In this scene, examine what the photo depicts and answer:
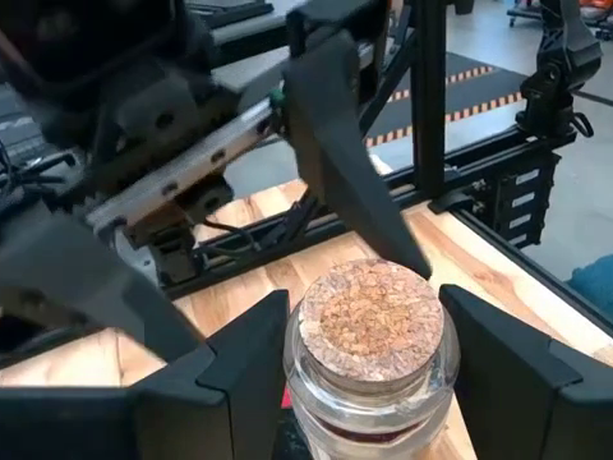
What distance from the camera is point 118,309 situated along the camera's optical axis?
0.12 m

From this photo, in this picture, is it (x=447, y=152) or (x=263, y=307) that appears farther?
(x=447, y=152)

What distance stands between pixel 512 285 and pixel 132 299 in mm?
436

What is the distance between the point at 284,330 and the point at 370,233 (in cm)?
5.2

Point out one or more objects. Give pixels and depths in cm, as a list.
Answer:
- cork-topped jar (367,364): 7.6 cm

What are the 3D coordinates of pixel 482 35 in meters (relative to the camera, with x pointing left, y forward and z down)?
(-1.597, 3.663, -1.771)

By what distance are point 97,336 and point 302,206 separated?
0.952ft

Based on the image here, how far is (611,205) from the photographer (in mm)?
1600

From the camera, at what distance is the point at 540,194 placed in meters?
0.69

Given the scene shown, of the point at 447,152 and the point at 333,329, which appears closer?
the point at 333,329

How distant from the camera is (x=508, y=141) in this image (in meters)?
0.68

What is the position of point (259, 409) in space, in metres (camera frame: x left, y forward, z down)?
(0.008, 0.073, 0.032)

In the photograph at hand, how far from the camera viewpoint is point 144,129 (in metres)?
0.13

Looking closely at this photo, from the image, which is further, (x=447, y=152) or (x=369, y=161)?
(x=447, y=152)

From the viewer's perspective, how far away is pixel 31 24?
10.8cm

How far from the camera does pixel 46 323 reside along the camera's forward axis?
0.417 feet

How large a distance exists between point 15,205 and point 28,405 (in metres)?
0.11

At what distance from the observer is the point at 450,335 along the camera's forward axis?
0.09 meters
